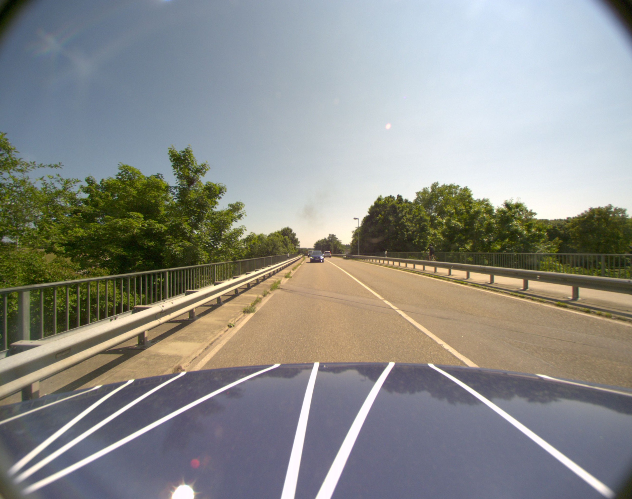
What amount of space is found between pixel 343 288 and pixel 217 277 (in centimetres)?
484

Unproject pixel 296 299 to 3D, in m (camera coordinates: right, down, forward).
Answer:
(-0.72, 1.62, 7.63)

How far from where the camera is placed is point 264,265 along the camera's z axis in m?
15.3

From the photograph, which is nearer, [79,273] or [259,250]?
[79,273]

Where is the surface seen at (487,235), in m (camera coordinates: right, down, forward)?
(17.21, -1.64, 22.48)

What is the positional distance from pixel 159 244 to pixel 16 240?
21.2 feet

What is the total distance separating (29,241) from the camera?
3.46 metres

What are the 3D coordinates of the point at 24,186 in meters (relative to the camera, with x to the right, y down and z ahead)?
(-4.81, -1.07, 3.65)

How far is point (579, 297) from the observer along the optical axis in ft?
20.3

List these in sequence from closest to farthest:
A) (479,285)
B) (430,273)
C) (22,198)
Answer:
(22,198), (479,285), (430,273)

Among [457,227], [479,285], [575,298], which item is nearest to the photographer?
[575,298]

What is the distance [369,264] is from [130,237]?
17.6m

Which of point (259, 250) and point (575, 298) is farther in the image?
point (259, 250)

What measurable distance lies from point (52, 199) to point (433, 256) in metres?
20.4

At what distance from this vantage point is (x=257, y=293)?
8332 mm

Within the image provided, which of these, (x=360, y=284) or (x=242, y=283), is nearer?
(x=242, y=283)

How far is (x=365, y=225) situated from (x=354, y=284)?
109 ft

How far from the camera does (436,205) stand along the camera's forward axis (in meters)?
52.6

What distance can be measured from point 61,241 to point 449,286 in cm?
1079

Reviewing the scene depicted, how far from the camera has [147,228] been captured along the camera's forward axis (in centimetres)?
883

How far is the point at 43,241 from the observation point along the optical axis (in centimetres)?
340

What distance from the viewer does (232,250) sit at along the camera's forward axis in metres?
11.2

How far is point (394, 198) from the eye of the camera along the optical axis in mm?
41317
